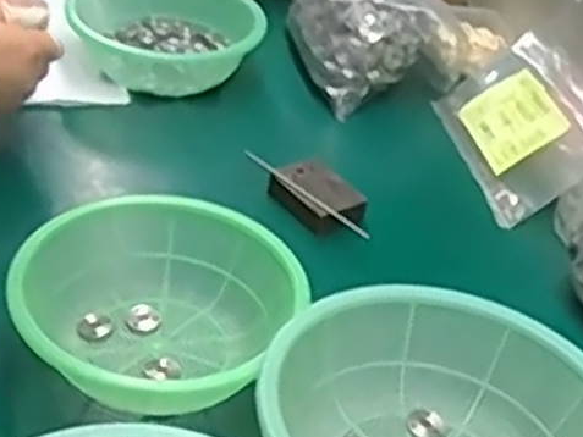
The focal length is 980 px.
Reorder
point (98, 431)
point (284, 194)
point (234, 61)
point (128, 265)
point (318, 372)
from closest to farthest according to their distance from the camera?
point (98, 431), point (318, 372), point (128, 265), point (284, 194), point (234, 61)

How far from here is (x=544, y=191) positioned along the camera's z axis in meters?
0.729

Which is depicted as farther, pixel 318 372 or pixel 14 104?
pixel 14 104

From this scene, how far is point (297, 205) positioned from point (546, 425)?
25.1cm

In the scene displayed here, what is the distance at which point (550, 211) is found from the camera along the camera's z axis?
720 mm

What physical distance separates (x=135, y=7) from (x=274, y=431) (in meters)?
0.531

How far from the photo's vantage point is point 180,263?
616mm

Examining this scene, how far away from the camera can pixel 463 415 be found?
55.7 cm

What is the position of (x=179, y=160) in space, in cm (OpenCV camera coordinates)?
(-9.0, -4.6, 78.4)

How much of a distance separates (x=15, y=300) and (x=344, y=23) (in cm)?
44.0

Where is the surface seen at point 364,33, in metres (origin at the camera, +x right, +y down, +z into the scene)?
(0.061, -0.154, 0.832)

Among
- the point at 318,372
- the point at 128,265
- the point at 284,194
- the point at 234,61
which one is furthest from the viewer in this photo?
the point at 234,61

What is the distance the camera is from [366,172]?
2.855 ft

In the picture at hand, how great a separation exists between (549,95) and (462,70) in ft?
0.363

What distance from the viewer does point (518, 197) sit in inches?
29.31

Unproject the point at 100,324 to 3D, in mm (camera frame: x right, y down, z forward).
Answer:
(-114, 63, 579)

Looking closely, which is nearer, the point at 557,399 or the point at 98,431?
the point at 98,431

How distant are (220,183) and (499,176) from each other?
21.6 cm

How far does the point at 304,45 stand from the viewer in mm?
855

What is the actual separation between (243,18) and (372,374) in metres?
0.434

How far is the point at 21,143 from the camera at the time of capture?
28.69 inches

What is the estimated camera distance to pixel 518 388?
0.559m

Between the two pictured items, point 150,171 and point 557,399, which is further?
point 150,171
